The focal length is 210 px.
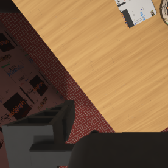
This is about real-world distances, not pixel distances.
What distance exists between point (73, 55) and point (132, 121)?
173 millimetres

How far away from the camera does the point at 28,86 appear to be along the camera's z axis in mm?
969

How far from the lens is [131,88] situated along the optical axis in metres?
0.390

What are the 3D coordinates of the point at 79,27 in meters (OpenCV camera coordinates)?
(-0.006, -0.097, 0.366)

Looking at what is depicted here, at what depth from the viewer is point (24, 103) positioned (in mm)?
869

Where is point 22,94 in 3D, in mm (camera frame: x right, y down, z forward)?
(-250, 41, 895)

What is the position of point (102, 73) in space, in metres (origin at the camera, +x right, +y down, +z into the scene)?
(0.035, -0.018, 0.387)

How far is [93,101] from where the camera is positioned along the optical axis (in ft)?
1.333

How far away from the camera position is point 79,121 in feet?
4.150

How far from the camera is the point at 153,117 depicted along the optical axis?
40.4 centimetres

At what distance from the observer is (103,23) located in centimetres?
35.9

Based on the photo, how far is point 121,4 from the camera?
1.133 ft

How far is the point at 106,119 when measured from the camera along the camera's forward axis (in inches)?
16.35
